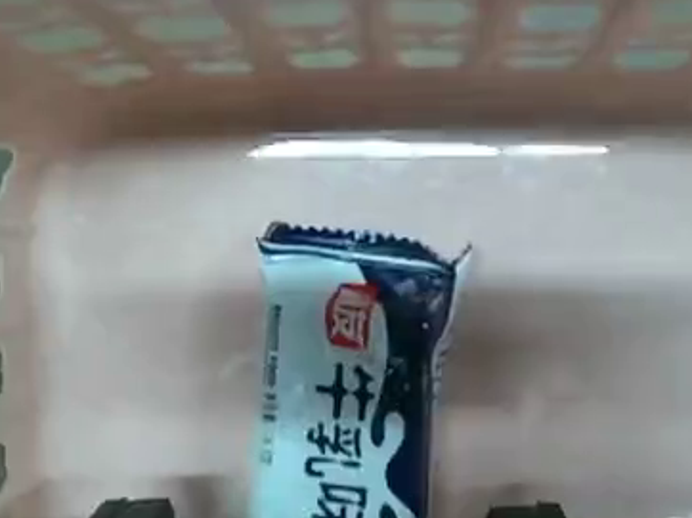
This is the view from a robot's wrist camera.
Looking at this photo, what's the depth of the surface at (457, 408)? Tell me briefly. 17.7 centimetres, roughly.
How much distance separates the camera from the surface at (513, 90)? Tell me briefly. About 16.3 centimetres from the camera.
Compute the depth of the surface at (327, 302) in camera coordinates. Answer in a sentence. The camera is 16.1 centimetres from the surface at (327, 302).
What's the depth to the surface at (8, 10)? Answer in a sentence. The depth is 12.2 centimetres.
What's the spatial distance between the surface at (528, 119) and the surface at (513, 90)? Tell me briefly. Around 1.0 centimetres.
